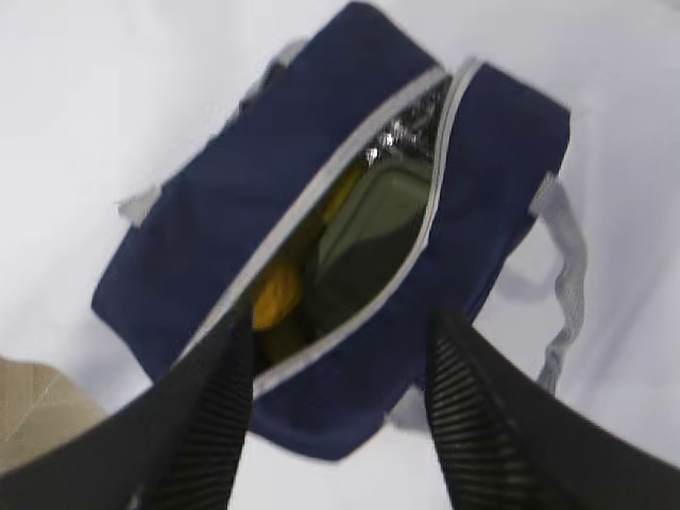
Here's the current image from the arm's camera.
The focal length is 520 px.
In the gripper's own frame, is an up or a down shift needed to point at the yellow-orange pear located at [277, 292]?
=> Down.
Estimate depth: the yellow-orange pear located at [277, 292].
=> About 34.0 centimeters.
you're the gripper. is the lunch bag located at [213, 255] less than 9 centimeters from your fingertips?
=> No.
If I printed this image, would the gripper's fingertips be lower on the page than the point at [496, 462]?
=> No.
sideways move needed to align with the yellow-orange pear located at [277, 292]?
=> 3.6 centimeters to the left.
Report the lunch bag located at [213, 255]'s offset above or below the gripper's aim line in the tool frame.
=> 3.4 centimeters down.
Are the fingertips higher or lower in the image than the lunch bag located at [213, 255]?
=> Lower.
